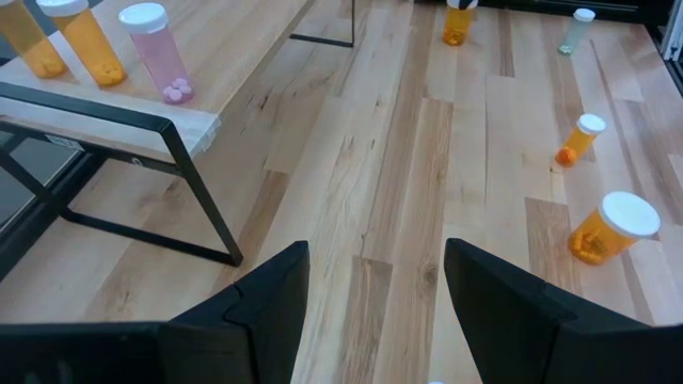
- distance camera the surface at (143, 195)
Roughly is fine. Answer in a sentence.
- From the lens, the surface at (143, 195) is about 384 millimeters away.
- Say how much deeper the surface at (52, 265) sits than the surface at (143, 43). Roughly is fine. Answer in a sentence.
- With the surface at (143, 43) set to zero depth, the surface at (52, 265) sits at 120 millimeters.
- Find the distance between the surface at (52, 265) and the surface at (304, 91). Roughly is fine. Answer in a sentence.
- The Euclidean distance from the surface at (52, 265) to the surface at (304, 91) measures 354 millimeters.
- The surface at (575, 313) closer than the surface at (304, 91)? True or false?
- true
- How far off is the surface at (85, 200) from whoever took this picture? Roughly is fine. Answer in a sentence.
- The depth of the surface at (85, 200) is 380 millimeters.
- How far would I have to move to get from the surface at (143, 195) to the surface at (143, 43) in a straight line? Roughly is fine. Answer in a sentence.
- The 3D distance between the surface at (143, 195) and the surface at (143, 43) comes to 218 millimeters.
